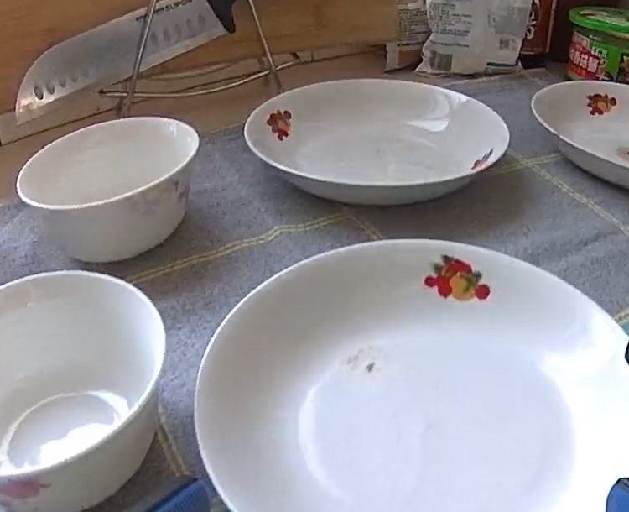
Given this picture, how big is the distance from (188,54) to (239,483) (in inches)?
14.76

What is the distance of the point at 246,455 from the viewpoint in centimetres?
22.2

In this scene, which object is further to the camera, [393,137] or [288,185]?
[393,137]

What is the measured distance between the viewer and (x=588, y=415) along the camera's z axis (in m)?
0.236

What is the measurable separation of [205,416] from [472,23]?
492 millimetres

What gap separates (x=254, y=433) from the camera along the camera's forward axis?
0.770ft

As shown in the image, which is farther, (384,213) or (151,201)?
(384,213)

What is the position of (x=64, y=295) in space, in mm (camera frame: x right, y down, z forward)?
(-112, 15, 263)

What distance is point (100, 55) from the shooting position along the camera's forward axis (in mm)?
454

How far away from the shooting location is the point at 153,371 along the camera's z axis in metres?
0.232

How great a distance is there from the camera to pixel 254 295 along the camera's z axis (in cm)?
27.5

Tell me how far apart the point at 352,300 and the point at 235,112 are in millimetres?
288

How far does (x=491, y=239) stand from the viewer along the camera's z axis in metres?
0.362

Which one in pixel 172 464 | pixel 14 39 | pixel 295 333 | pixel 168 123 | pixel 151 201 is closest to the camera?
pixel 172 464

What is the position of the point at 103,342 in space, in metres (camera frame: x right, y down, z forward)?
(-0.093, 0.035, 0.261)

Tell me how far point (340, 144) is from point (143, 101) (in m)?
0.222

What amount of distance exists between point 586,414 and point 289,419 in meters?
0.124

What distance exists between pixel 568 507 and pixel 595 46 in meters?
0.495

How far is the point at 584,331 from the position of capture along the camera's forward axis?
0.850ft

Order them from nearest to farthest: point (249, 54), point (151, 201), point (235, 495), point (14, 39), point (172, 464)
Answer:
point (235, 495) → point (172, 464) → point (151, 201) → point (14, 39) → point (249, 54)

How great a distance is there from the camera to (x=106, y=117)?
1.801 ft

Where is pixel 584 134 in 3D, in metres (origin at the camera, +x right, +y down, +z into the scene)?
(0.222, -0.107, 0.484)
